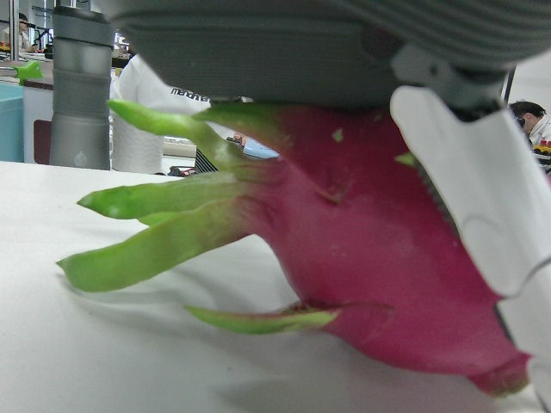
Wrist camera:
Query: Compute the depth of the surface at [161, 209] in camera coordinates. In cm, please.
Result: 17.9
Query: The surface at [256, 130] and the surface at [213, 198]: which of them is farther from the lens?
Result: surface at [213, 198]
Query: How far is the surface at [253, 231] from me, looking through this camera in cm?
Result: 14.6
Query: Seen from the camera, which is farther off, the surface at [19, 329] or the surface at [213, 262]?
Result: surface at [213, 262]
Query: Give me the depth of the surface at [27, 310]. In cm, please.
Result: 16.5
Query: What is the distance between the surface at [253, 231] and the surface at [161, 209], measured point to point in cm?
Result: 5.5
